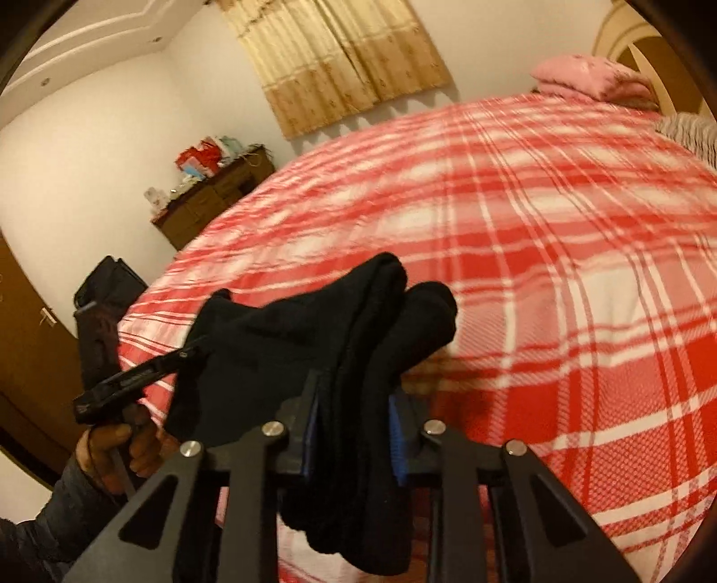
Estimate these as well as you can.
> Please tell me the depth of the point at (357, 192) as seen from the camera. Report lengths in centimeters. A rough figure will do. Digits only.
46
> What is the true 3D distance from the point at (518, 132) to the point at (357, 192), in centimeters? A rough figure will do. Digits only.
38
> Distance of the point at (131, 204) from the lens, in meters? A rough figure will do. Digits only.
1.67
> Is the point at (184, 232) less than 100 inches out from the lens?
Yes
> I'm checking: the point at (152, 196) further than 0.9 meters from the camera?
Yes
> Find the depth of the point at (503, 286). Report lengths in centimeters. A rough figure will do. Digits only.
18
